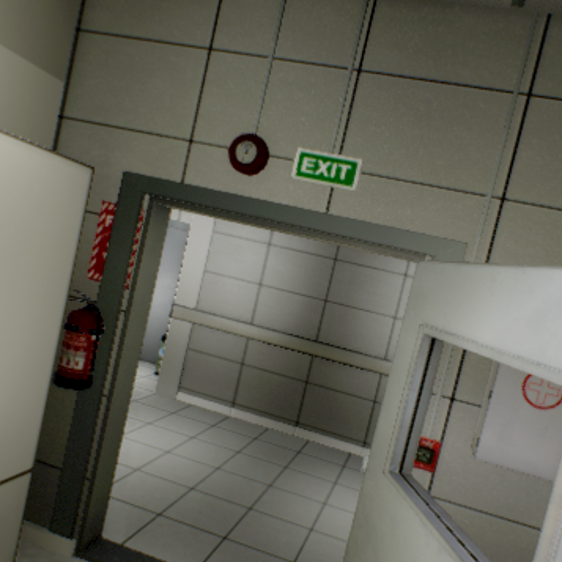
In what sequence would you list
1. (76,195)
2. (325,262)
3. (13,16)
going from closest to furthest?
(76,195) < (13,16) < (325,262)

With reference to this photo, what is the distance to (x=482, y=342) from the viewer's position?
165cm

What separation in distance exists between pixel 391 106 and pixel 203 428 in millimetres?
4046

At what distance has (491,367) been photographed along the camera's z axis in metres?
2.28

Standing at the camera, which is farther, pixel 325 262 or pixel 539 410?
pixel 325 262

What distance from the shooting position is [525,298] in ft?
4.87

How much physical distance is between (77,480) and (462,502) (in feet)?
6.88

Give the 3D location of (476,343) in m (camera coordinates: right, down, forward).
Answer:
(0.67, 0.22, 1.66)

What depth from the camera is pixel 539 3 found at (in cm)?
225

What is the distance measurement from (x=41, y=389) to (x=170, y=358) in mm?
3863

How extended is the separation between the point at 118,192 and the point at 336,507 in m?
3.03

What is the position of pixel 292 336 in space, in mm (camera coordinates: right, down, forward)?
(151, 654, 5827)

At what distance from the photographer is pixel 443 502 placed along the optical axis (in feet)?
7.64

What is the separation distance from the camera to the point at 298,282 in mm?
5889

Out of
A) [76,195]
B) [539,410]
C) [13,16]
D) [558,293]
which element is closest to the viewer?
[558,293]

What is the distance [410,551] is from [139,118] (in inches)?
98.9

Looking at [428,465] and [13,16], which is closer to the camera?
[428,465]

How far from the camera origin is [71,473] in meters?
2.90

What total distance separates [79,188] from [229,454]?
3252mm

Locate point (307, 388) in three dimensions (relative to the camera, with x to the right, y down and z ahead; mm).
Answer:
(334, 1261, 5802)

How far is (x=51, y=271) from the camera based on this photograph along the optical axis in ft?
7.71

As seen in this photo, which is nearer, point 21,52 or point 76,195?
point 76,195

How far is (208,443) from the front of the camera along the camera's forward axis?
5.03 m
